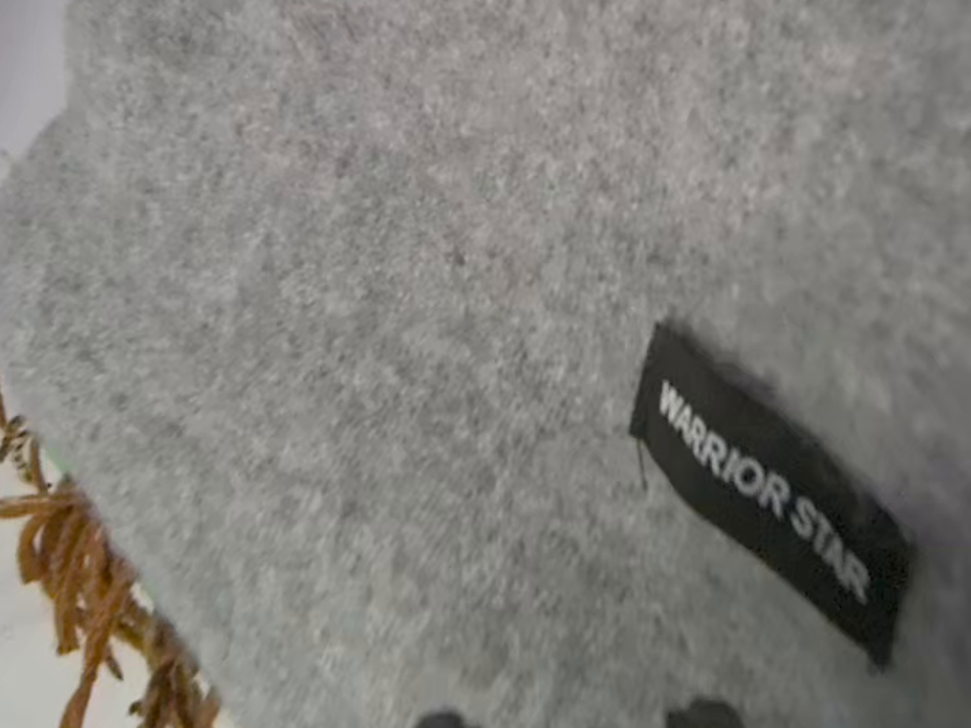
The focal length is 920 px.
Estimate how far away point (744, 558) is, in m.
0.128
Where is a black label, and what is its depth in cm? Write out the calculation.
Pixel: (740, 460)
Edge pixels: (640, 379), (901, 598)
Apparent span = sqrt((901 - 640)^2 + (598 - 379)^2) = 341 px
True span: about 4.6 cm
Depth = focal length * true span / apparent span = 920 * 4.6 / 341 = 12.4 cm
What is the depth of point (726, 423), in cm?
12.7
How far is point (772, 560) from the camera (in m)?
0.122
